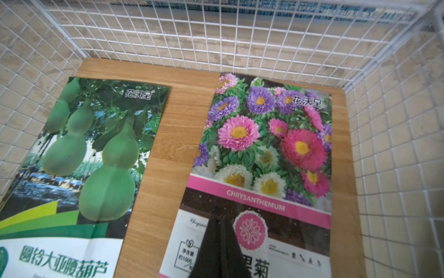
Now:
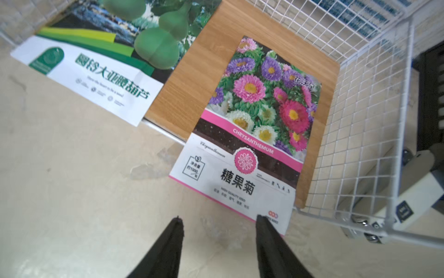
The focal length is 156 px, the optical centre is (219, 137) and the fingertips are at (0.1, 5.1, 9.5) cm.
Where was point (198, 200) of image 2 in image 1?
out of view
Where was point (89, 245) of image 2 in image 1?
out of view
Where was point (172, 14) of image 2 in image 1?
[115, 139]
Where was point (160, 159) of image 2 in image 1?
out of view
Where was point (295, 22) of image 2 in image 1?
[267, 58]
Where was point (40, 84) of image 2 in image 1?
out of view
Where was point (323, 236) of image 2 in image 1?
out of view
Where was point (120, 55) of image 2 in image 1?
[65, 228]
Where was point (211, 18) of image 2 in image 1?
[163, 114]
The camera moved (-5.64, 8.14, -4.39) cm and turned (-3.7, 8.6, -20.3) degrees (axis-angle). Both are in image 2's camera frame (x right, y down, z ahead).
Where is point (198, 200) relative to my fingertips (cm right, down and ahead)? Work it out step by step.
In image 1: out of view, so can't triangulate
Depth by eye: about 14.9 cm
Right of the camera: about -2.0 cm
Down from the camera: about 5.5 cm
Offset = (right, down, depth) - fingertips = (-2.0, 5.5, 14.9) - (0.1, 5.1, 9.5) = (-2.1, 0.4, 5.4) cm
Is that point where the fingertips would close? no
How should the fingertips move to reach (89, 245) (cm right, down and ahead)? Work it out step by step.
In image 1: out of view, so can't triangulate
Depth by eye: about 12.2 cm
Right of the camera: about -10.2 cm
Down from the camera: about 7.9 cm
Offset = (right, down, depth) - fingertips = (-10.2, 7.9, 12.2) - (0.1, 5.1, 9.5) = (-10.3, 2.8, 2.7) cm
Is that point where the fingertips would close? no
